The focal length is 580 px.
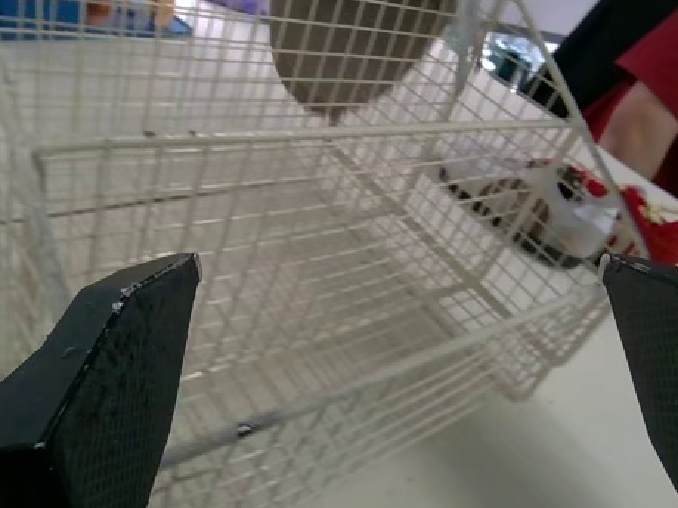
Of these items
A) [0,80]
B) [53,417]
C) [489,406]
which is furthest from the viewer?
[489,406]

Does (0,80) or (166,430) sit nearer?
(166,430)

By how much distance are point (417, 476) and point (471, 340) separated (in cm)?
9.0

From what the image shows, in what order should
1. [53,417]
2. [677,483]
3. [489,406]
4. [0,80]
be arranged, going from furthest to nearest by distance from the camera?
[489,406]
[0,80]
[677,483]
[53,417]

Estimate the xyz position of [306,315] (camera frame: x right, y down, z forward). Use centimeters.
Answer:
(-1.8, 3.3, 31.6)

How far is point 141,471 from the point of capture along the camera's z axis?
0.077m

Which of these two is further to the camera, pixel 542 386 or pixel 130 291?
pixel 542 386

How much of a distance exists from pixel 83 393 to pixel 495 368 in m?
0.280

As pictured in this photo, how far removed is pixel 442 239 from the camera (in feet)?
1.327

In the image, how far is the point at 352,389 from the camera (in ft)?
0.497

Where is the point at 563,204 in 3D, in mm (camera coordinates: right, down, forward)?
(167, -37, 429)

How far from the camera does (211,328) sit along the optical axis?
286 mm

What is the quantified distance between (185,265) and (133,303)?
2.1 centimetres

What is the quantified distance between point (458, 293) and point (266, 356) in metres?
0.145

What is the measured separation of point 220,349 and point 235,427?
0.155m

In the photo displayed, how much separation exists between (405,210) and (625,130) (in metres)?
0.511

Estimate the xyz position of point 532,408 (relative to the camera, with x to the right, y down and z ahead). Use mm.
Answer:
(104, 83, 314)

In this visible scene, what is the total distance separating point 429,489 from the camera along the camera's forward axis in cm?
25.3

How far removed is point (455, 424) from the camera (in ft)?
0.941

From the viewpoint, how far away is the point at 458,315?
1.175 feet

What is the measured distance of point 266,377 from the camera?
0.274 metres

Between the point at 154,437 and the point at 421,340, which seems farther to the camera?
the point at 421,340

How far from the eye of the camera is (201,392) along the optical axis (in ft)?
0.841
